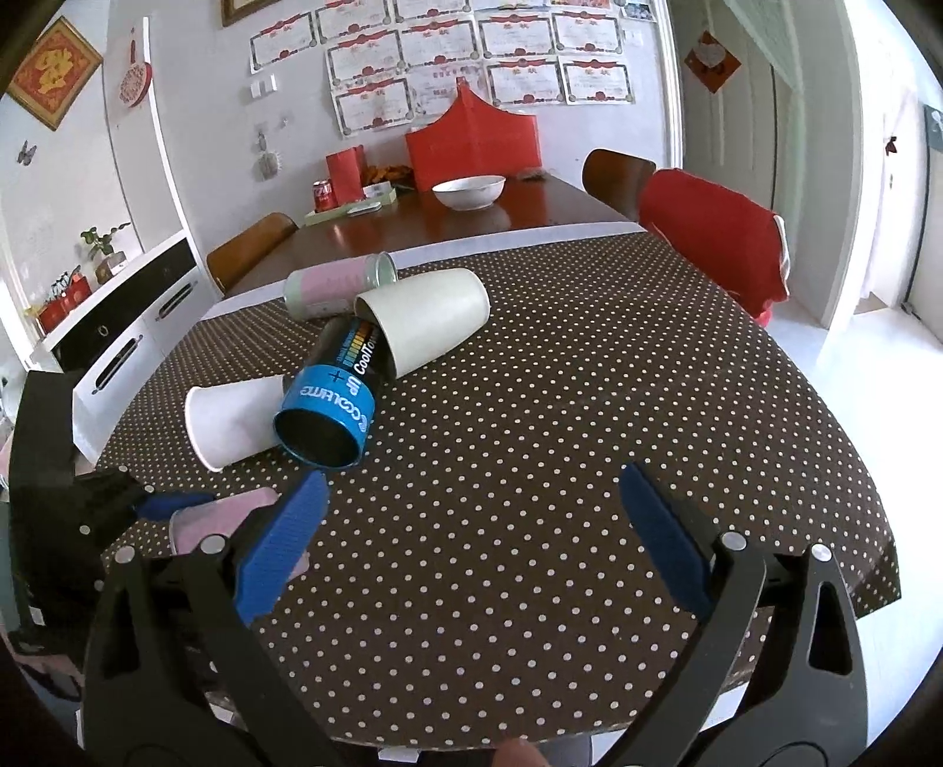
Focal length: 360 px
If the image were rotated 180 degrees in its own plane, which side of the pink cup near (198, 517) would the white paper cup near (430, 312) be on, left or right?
left

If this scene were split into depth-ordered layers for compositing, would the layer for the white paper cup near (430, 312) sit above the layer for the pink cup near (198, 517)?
no

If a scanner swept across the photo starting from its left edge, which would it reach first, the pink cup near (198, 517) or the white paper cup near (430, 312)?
the pink cup

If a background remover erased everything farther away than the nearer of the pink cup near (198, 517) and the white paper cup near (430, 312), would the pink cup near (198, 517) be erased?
no

